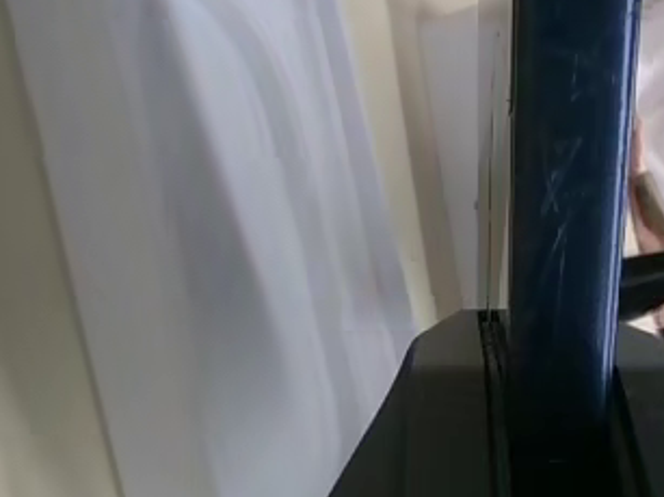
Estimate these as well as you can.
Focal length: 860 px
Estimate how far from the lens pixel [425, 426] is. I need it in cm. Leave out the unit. 7.0
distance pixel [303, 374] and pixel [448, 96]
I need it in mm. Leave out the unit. 156
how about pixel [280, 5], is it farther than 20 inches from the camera No
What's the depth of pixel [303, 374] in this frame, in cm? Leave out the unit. 20.6
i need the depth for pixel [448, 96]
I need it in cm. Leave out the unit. 32.3
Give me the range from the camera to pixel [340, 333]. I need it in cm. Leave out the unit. 22.4
